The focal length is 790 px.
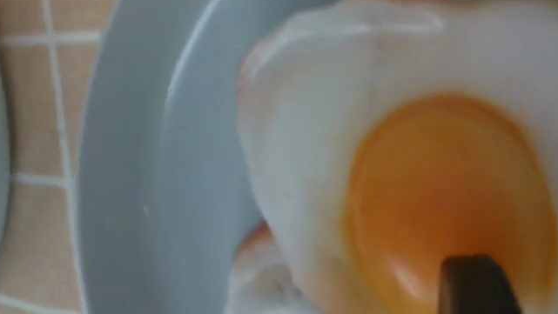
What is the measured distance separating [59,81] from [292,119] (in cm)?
9.7

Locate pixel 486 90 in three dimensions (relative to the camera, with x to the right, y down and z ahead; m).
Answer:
(0.033, -0.011, 0.127)

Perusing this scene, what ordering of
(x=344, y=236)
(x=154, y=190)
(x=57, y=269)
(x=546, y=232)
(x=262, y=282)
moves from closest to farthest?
(x=546, y=232) < (x=344, y=236) < (x=262, y=282) < (x=154, y=190) < (x=57, y=269)

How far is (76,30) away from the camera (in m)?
0.214

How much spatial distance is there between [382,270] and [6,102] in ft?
0.463

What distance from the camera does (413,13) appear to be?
134mm

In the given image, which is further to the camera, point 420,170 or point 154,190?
point 154,190

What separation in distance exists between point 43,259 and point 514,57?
0.166 meters

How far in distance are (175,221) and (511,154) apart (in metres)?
0.097

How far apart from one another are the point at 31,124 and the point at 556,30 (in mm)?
160

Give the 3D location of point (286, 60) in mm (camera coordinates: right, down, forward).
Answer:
(1, -18, 150)

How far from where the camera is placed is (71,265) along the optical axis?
23.4 cm

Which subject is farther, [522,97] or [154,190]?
[154,190]

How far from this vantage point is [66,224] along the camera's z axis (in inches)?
9.13

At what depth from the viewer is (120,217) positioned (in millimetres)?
195

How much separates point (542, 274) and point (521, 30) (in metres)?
0.038

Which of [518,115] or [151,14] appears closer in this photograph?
[518,115]

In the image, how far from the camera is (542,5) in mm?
122

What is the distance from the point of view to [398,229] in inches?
5.27

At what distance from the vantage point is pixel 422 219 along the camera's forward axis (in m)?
0.131

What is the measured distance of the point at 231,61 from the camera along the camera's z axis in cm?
17.9

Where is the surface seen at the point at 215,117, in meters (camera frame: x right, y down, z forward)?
(-0.015, -0.009, 0.186)

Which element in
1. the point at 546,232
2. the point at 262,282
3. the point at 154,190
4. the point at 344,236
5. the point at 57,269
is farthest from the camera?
the point at 57,269
